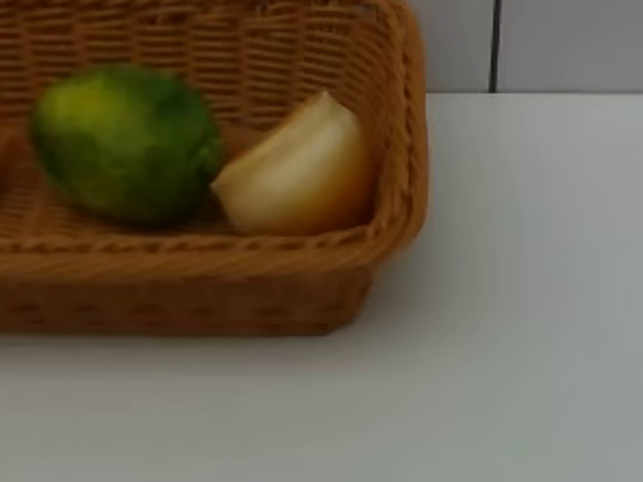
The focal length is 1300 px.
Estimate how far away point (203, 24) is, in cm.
61.4
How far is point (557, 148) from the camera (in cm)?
65.3
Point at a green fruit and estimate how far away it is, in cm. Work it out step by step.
Position in the image: (127, 140)
Endpoints: (42, 99), (209, 182)
Size in pixels = √((209 − 42)² + (182 − 99)²) = 186 px
Real size ≈ 7.5 cm
Depth = focal length × real size ÷ size in pixels = 1300 × 7.5 ÷ 186 = 52.4 cm
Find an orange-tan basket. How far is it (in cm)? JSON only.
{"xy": [24, 265], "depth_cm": 48.2}
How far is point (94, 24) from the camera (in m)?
0.61
